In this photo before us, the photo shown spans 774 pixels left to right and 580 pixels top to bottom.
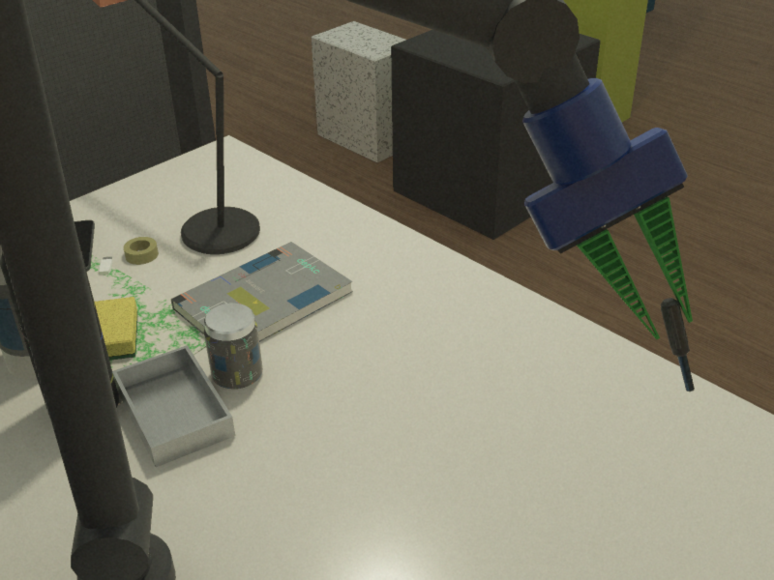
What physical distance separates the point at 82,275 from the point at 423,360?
0.604m

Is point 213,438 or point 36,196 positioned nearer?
point 36,196

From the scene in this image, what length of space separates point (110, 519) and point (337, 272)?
1.970 ft

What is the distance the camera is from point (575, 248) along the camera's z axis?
2.542 m

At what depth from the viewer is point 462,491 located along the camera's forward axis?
3.463 ft

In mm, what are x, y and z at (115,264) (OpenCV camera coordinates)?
(-426, -40, 1441)

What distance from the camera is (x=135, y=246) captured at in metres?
1.463

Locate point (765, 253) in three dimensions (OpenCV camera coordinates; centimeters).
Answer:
(103.4, -9.9, 250.7)

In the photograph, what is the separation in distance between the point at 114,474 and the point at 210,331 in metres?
0.338

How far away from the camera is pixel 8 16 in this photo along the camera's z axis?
587 mm

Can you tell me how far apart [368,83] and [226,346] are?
1.814m

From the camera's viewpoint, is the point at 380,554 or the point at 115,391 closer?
the point at 380,554

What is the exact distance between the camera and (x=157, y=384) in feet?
3.954

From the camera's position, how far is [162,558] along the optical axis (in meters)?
0.945

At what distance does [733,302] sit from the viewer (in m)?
2.335

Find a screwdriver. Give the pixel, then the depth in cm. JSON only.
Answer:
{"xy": [677, 337], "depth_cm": 84.8}

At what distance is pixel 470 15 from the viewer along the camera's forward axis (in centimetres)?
71.8

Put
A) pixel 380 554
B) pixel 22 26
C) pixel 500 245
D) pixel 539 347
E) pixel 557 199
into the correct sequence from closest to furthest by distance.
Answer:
1. pixel 22 26
2. pixel 557 199
3. pixel 380 554
4. pixel 539 347
5. pixel 500 245
